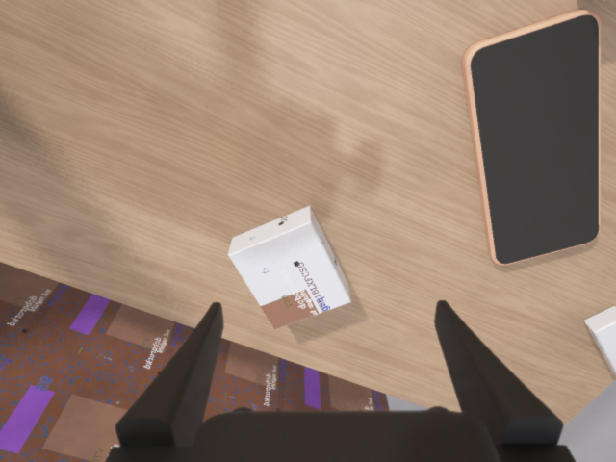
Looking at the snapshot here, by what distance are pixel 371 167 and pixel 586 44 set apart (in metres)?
0.13

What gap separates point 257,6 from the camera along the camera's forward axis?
0.740 feet

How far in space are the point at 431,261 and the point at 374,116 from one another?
4.20 inches

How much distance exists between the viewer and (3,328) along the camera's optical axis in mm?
490

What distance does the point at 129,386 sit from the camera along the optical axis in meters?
0.50

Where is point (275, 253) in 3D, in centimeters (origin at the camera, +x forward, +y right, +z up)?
(26.8, -1.9, -1.4)

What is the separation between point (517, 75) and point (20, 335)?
534 millimetres

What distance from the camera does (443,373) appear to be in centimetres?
35.0

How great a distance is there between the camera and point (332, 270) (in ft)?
0.90

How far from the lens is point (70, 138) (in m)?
0.26

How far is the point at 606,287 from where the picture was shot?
31.3 centimetres

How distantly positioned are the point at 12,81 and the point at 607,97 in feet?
1.07

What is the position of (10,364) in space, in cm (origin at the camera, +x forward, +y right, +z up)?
(46.1, -30.6, -13.7)

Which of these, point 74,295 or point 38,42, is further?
point 74,295

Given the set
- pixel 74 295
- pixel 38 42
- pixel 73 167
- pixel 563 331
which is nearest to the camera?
pixel 38 42

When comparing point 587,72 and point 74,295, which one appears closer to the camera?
point 587,72

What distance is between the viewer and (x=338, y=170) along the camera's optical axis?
26.8 centimetres
